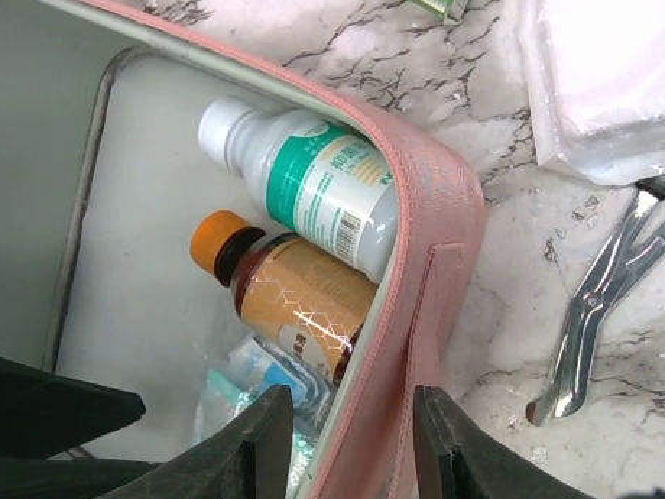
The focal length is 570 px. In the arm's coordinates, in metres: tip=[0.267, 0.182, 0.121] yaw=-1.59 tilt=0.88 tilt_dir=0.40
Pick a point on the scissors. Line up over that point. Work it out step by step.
Scissors: pixel (625, 259)
Going straight down, the gripper lands at: (410, 370)
Gap right in the image ≈ 0.061 m
Gap up in the image ≈ 0.036 m
Image right, in the arm's axes = (cos(yaw), sin(yaw)) = (cos(-1.59), sin(-1.59)) = (-0.019, -1.000)
Image up, in the arm's axes = (-sin(yaw), cos(yaw)) = (1.000, -0.019)
Move = gap right × image right + gap up × image up = 0.061 × (-0.019, -1.000) + 0.036 × (1.000, -0.019) = (0.035, -0.062) m
Goal = tip + move = (0.267, 0.182) + (0.035, -0.062) = (0.302, 0.120) m
Length of the move = √(0.035² + (-0.062)²) = 0.071 m
Lined up to begin with (within 0.02 m)? 0.071 ≥ 0.02, so no
